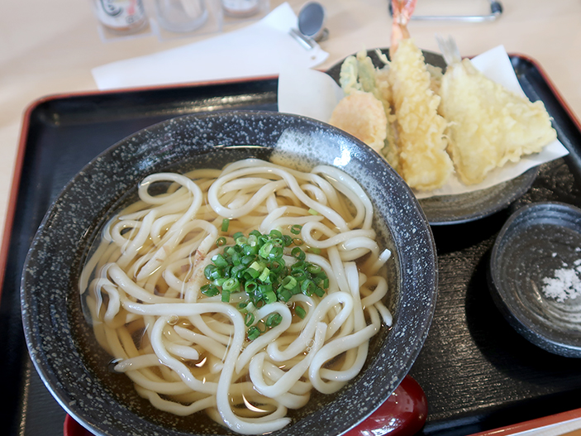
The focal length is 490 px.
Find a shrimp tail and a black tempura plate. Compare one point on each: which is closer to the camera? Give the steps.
Shrimp tail: pixel (401, 17), depth ≈ 33.6 cm
Black tempura plate: pixel (467, 199), depth ≈ 28.1 cm
Depths: 28.1 < 33.6
Closer to the camera: black tempura plate
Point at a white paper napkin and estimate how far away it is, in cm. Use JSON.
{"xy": [327, 95], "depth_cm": 31.2}
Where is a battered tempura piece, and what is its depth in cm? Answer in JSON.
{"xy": [416, 111], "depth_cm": 30.5}
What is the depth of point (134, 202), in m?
0.240
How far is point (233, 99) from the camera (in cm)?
33.4
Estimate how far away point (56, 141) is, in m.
0.306
